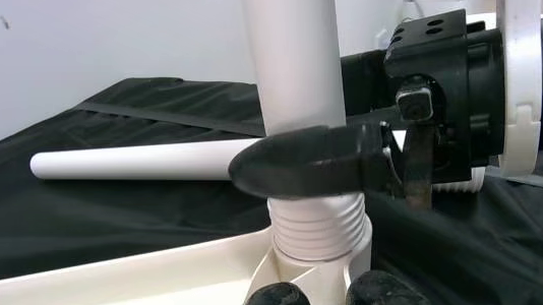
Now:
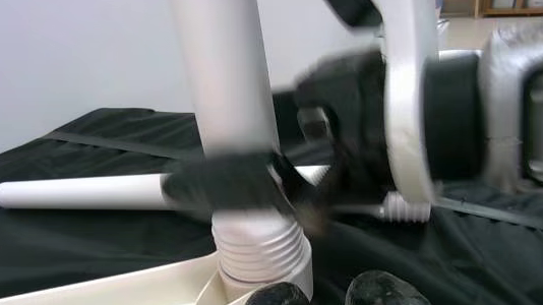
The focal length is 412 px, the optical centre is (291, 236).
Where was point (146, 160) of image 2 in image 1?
[179, 129]
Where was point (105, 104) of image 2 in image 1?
[131, 73]
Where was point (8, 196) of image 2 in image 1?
[45, 167]
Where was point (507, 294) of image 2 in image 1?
out of view
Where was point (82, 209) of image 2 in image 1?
[118, 180]
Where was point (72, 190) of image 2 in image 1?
[108, 160]
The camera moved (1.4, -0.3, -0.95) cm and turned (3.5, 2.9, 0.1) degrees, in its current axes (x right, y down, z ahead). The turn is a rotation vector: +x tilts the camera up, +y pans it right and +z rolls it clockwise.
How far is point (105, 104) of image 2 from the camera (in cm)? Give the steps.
Match in image 1: (131, 73)
Lens distortion: small
With the camera's turn undone = (131, 73) rotated by (-3.5, -2.9, -0.1) degrees = (110, 99)
Disparity in x = 110 - 105 = 5 px, too small to triangulate
Depth: about 56.0 cm
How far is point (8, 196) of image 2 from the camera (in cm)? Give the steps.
Match in image 1: (45, 167)
Lens distortion: small
With the camera's turn undone = (45, 167) rotated by (-3.5, -2.9, -0.1) degrees = (18, 191)
Disparity in x = 18 - 8 = 10 px
Pixels from centre = 18 - 291 = -273 px
Depth = (focal length * move right - pixels from centre * move ahead) / disparity = (412 * 1.4 - (-273) * (-0.95)) / 10 = (576.8 - 259.35) / 10 = 317.45 / 10 = 31.7 cm
